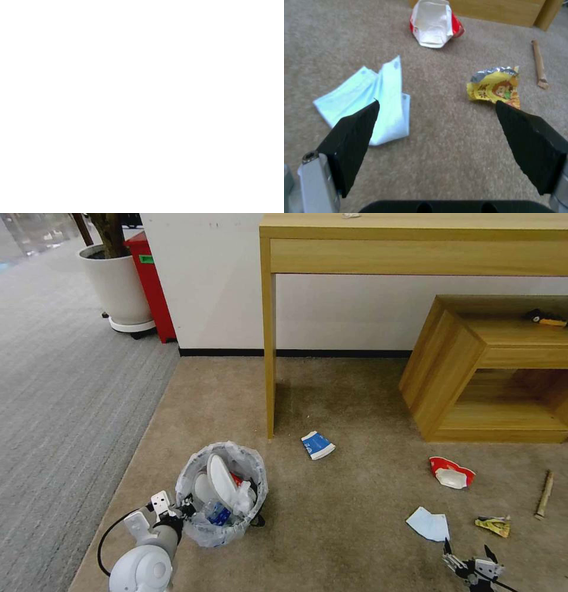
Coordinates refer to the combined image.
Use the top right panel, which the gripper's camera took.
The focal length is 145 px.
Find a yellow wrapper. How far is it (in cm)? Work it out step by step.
Pixel: (495, 87)
Edge pixels: (466, 89), (517, 87)
Apparent size = √((517 − 466)² + (89 − 87)²) = 51 px
True size ≈ 9.3 cm
Distance from the camera = focal length × true size ÷ apparent size = 145 × 9.3 ÷ 51 = 26.4 cm
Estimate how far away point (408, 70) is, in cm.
31.6
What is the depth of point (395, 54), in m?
0.348
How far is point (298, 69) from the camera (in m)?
0.261
